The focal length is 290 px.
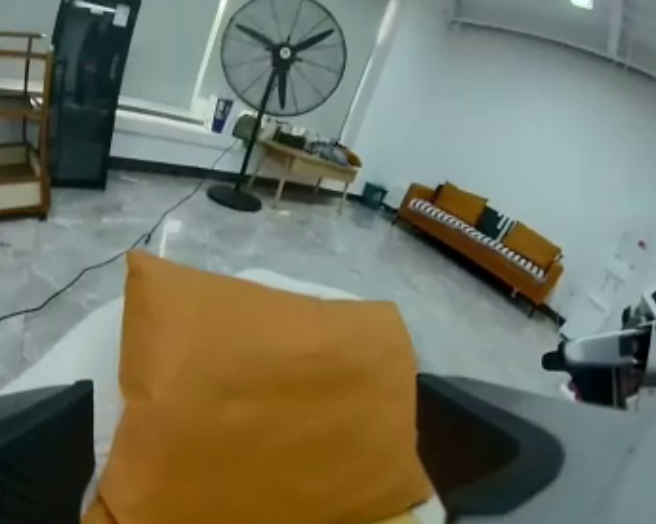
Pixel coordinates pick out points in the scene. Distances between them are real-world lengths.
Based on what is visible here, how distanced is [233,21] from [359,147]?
2.100 m

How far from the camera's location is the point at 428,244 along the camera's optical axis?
127.97 inches

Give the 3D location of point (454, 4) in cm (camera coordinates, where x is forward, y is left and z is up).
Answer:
(290.2, -181.5, 320.9)

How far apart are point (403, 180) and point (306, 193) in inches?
58.19

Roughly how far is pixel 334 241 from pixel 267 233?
563 millimetres

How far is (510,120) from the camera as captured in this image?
9.595 feet

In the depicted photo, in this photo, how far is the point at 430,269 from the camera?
2.463 metres

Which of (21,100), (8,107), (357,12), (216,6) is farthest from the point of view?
(357,12)

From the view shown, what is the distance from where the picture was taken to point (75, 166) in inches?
43.67

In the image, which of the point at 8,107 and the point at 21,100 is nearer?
the point at 8,107

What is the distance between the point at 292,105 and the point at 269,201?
851mm

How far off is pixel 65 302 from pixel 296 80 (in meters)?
1.735

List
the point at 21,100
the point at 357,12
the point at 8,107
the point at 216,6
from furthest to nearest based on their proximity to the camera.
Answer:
the point at 357,12 > the point at 216,6 > the point at 21,100 > the point at 8,107

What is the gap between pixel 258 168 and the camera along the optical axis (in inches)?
93.21

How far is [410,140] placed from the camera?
364.4 centimetres

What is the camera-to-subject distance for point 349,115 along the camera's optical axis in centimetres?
312.3

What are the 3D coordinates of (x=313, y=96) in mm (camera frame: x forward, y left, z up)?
(1693, 56, 1064)

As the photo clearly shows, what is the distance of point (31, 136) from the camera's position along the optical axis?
100.9 centimetres

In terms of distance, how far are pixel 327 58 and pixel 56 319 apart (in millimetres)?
1943

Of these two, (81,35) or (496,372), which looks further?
(496,372)

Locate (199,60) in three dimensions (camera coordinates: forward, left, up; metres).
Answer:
(1.754, 0.921, 1.571)

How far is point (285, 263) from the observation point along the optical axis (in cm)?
147.9
